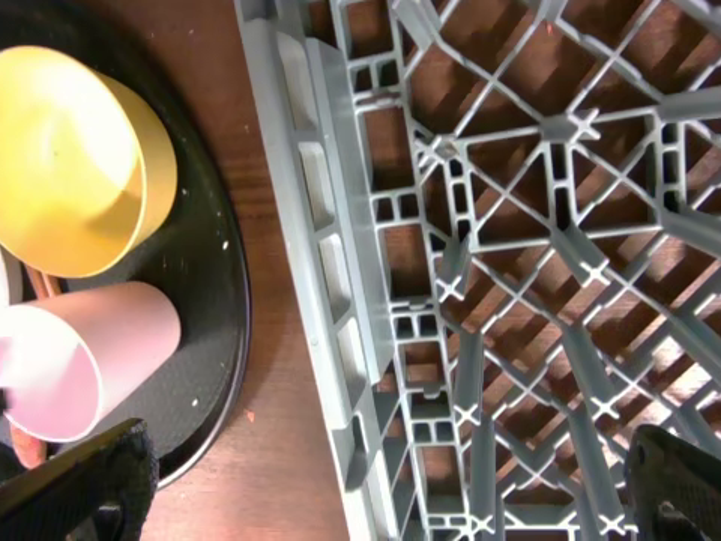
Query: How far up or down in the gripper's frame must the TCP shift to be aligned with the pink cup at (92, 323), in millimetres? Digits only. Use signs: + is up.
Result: -58
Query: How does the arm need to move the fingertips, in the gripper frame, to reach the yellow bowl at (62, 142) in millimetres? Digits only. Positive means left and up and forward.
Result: 204, 18, 237
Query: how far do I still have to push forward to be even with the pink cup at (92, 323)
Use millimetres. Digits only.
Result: 143
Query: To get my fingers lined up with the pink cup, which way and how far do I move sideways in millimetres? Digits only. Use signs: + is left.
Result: 151
